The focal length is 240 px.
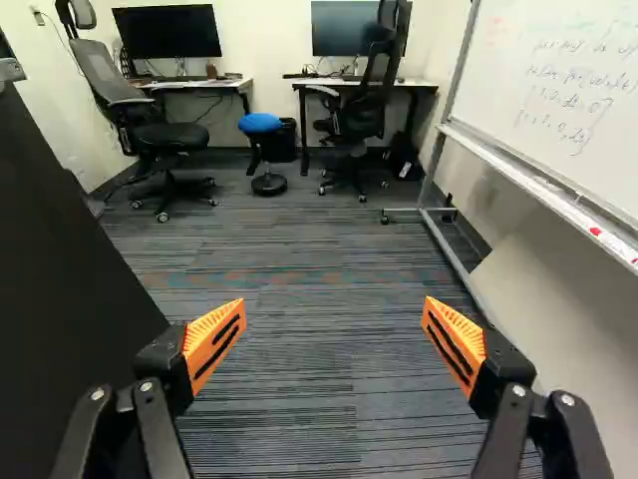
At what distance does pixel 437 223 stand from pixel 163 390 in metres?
1.930

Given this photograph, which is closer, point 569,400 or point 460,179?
point 569,400

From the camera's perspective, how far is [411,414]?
854mm

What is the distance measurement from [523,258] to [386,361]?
74.1 cm

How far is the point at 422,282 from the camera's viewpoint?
52.94 inches

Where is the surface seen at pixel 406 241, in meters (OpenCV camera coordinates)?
(0.541, -0.053, 1.624)

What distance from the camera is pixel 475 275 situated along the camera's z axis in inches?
50.79

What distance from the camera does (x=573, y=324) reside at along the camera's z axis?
782 mm

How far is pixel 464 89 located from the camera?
119.4 centimetres

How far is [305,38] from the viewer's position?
86.42 inches

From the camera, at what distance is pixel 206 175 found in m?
2.438

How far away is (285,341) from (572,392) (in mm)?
1054

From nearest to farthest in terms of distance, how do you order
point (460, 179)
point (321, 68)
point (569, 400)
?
point (569, 400), point (460, 179), point (321, 68)

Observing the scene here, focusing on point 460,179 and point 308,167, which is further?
point 308,167

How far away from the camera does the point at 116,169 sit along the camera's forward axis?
224.0 cm

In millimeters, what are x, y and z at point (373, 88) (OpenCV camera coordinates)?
(316, -1113, 1625)

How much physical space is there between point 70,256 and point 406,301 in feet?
4.075
